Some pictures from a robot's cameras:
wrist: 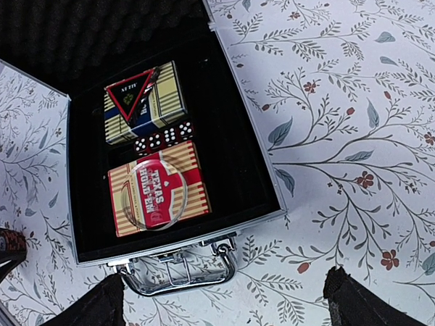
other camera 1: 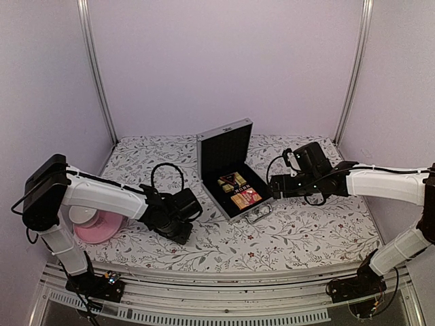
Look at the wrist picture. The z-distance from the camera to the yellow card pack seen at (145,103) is 23.7 cm.
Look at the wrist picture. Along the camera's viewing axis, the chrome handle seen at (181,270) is 21.1 cm out.
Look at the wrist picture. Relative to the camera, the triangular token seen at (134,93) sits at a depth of 23.2 cm.
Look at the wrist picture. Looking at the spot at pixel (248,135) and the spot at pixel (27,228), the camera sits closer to the spot at pixel (248,135).
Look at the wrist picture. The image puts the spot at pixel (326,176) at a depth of 20.3 cm.
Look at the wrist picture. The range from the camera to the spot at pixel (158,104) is 23.2 cm.
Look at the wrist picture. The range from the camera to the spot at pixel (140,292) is 20.1 cm.
